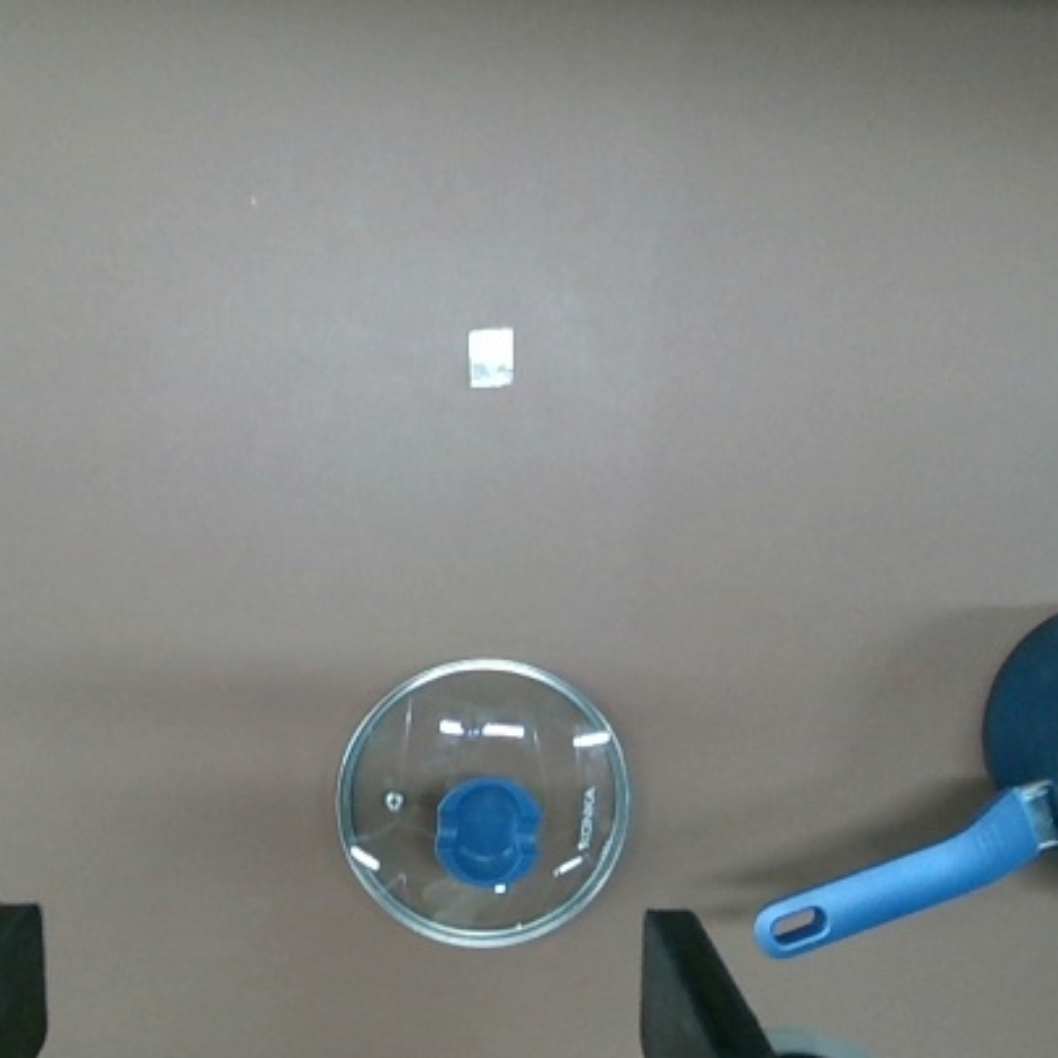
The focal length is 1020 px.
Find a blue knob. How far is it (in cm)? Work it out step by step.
Location: (488, 815)
Endpoints: (483, 886), (492, 779)
Span in pixels = √((492 − 483)² + (886 − 779)²) = 107 px
Real span ≈ 5.7 cm
Depth = focal length × real span / span in pixels = 1020 × 5.7 / 107 = 54.3 cm
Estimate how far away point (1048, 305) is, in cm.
57.8
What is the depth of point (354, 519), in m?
0.584
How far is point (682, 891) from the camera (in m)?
0.601
